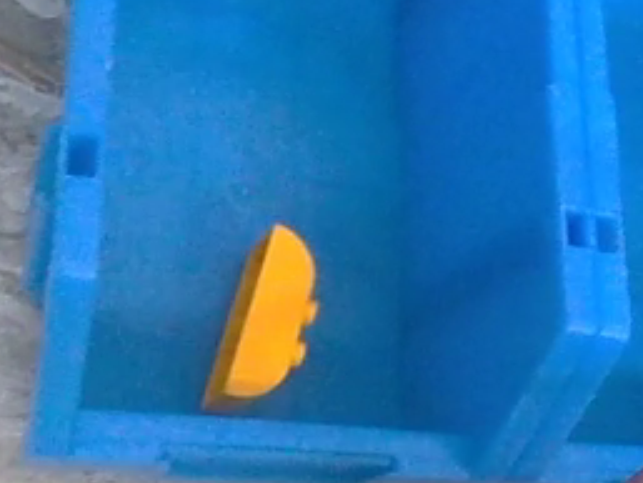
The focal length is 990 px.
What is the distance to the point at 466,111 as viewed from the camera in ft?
1.193

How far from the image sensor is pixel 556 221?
29.4cm

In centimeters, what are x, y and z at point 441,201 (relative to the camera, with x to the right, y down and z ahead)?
(4.4, -1.4, 36.9)

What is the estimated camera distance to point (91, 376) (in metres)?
0.336

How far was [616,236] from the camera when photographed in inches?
11.53

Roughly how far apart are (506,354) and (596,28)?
0.106 meters

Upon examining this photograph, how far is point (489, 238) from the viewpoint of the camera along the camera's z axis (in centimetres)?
33.1

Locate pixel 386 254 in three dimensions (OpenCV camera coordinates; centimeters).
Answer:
(2.6, 0.6, 39.2)

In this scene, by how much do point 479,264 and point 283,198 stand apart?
3.45 inches

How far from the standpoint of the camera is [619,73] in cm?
46.9

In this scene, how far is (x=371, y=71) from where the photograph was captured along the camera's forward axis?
42.0 centimetres

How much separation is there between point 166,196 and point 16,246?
0.057 m

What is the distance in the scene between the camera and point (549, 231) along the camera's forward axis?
297mm

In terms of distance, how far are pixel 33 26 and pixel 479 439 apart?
0.730 ft

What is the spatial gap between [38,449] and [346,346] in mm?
137

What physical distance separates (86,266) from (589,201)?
0.492 ft

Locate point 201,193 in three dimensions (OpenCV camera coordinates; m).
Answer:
(-0.045, -0.017, 0.374)

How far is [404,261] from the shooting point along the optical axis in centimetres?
39.0
